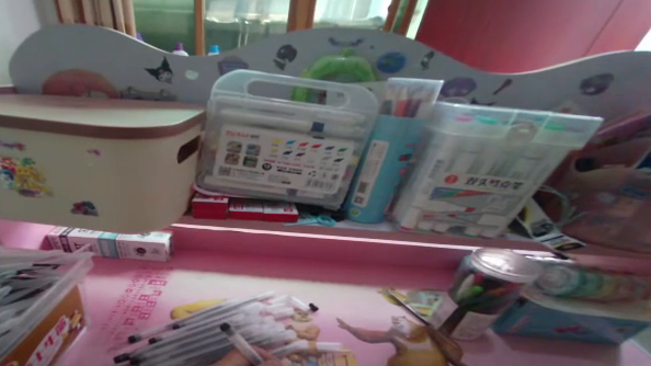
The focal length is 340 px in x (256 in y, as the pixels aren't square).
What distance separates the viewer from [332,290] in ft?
1.514

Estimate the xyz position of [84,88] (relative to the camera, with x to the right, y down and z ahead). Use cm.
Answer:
(-28.0, -15.0, 37.7)

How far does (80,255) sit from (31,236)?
0.689 feet

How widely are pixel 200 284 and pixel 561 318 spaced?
0.432 meters

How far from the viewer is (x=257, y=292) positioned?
42.3 centimetres

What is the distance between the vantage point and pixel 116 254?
1.453 feet

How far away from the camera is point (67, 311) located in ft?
0.812

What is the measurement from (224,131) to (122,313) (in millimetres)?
305

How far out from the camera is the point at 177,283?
1.357 feet

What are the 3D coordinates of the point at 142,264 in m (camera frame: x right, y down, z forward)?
(-0.270, 0.157, 0.442)

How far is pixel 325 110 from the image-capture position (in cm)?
36.2

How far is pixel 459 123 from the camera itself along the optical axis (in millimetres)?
344

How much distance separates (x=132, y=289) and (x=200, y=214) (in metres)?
0.186

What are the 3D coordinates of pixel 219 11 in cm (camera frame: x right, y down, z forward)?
(-69.2, -140.6, 233.9)

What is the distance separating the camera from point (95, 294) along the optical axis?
1.180ft

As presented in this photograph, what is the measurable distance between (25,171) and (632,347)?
0.711 meters

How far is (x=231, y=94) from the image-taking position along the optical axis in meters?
0.343

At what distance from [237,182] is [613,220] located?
0.376 metres
